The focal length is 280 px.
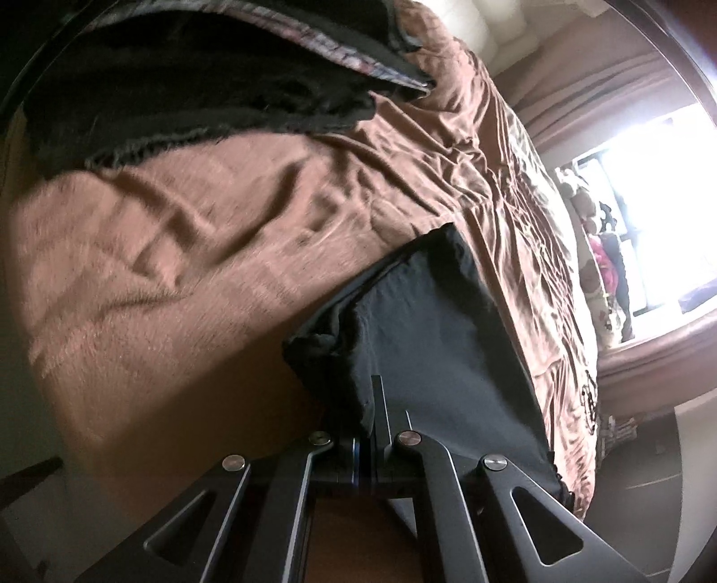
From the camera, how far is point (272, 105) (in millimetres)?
135

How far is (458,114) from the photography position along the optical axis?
369 mm

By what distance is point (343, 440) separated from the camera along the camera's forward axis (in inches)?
3.30

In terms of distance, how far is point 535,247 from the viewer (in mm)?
597

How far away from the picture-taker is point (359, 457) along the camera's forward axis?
0.265 ft

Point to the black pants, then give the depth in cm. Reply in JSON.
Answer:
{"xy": [429, 341], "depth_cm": 17.3}

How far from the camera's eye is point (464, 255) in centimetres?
22.3

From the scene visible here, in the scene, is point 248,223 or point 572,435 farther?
point 572,435

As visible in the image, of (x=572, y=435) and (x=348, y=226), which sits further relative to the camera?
(x=572, y=435)

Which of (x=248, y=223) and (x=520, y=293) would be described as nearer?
(x=248, y=223)

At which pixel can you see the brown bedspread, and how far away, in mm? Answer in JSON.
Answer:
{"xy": [188, 250], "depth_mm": 110}

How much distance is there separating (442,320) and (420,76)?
204 millimetres

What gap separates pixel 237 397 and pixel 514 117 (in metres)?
1.117

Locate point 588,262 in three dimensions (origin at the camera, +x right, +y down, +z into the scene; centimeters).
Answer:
(134.2, -28.0, 118.9)

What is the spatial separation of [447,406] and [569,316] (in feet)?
2.571

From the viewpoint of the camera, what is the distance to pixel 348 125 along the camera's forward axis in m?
0.221

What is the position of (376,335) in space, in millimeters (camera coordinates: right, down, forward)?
(9, 15, 152)

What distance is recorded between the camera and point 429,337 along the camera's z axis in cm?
17.4

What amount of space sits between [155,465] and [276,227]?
0.136 m
